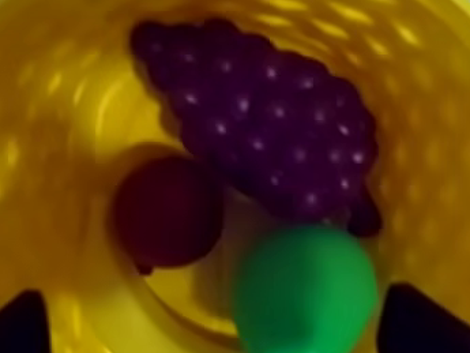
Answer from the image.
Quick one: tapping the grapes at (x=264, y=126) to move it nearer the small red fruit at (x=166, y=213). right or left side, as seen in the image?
right
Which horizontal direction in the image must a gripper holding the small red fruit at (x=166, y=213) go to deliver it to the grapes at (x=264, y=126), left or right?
right
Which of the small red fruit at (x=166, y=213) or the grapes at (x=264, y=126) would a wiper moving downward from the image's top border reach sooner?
the grapes
